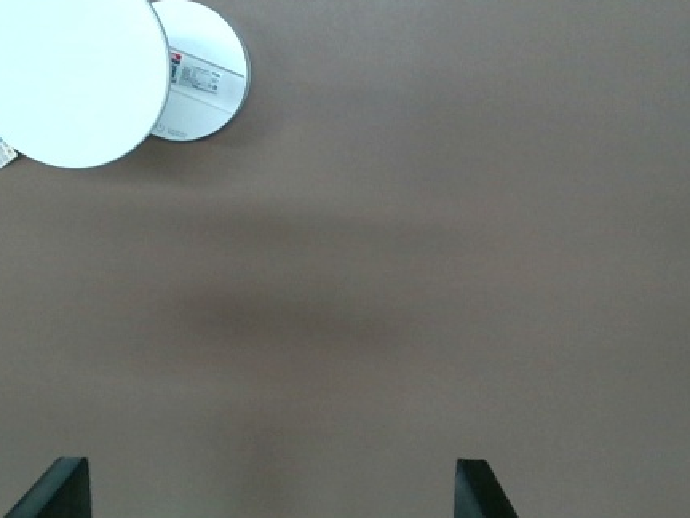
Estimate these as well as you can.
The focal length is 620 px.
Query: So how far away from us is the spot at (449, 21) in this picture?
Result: I'd say 0.548 m.
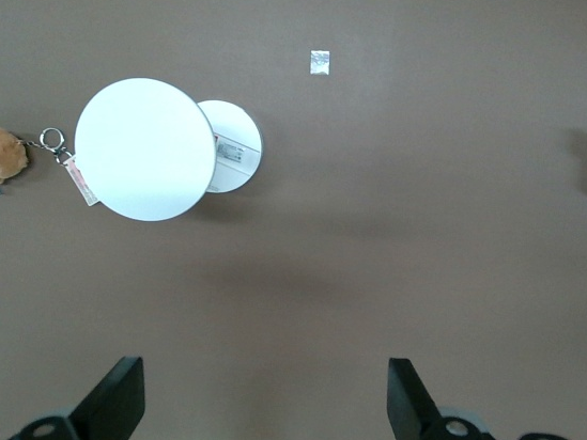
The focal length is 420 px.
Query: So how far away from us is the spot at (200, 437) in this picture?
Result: I'd say 0.657 m.
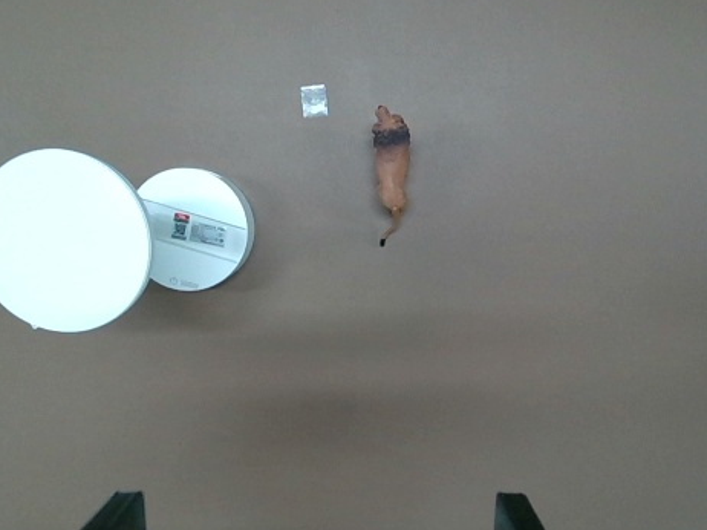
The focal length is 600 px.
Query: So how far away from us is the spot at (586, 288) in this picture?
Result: I'd say 0.602 m.
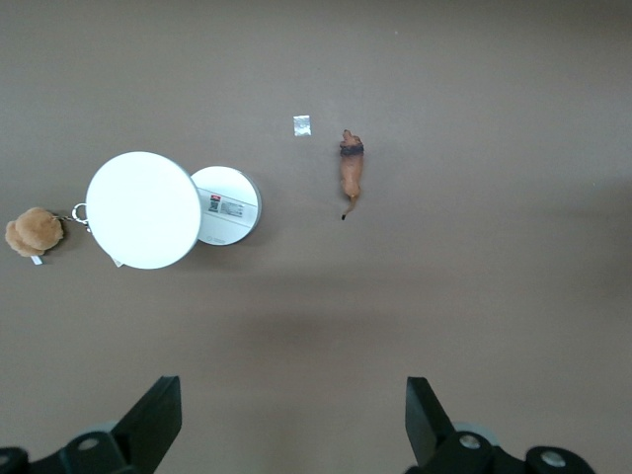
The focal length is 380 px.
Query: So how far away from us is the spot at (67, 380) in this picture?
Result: I'd say 0.640 m.
